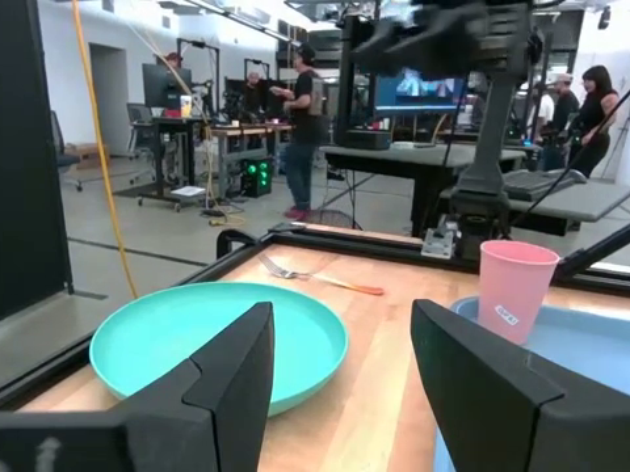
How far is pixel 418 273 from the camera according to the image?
2.303 ft

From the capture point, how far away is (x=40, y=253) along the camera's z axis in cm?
237.2

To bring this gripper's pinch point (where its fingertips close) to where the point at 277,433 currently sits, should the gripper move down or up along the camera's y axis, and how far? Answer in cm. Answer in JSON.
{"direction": "down", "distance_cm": 13.9}

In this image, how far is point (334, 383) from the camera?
0.408 metres

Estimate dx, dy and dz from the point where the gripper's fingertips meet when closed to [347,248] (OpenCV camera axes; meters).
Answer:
(0.052, 0.003, 0.669)

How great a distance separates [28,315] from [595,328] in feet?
8.642

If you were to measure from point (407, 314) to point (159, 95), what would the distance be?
4773 millimetres

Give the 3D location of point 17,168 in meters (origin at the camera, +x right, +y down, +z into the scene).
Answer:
(-1.576, -0.359, 2.183)

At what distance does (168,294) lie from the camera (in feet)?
1.644

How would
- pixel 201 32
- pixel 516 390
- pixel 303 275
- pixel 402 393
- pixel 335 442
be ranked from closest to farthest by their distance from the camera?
pixel 516 390 → pixel 335 442 → pixel 402 393 → pixel 303 275 → pixel 201 32

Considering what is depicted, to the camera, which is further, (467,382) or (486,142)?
(486,142)

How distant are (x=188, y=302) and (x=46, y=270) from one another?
2390 millimetres

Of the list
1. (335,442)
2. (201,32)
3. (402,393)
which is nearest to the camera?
(335,442)

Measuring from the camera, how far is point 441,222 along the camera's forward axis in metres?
0.812

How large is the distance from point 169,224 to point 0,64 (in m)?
2.135

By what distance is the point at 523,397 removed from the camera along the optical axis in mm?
62

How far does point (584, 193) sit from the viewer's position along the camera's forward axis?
1204mm

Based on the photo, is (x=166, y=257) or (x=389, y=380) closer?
(x=389, y=380)

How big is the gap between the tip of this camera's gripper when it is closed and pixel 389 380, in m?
0.338

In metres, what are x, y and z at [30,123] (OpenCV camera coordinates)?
(-1.542, -0.609, 2.240)

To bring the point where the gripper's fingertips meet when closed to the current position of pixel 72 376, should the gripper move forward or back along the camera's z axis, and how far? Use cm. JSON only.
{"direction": "forward", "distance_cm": 28.2}

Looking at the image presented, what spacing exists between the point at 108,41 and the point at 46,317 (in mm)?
4126

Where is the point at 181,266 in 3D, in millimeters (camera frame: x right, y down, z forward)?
(-978, 227, 3083)

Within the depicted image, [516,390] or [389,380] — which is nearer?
[516,390]

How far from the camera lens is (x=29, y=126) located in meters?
2.231

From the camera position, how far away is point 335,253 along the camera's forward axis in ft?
2.548

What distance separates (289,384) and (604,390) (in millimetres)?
353
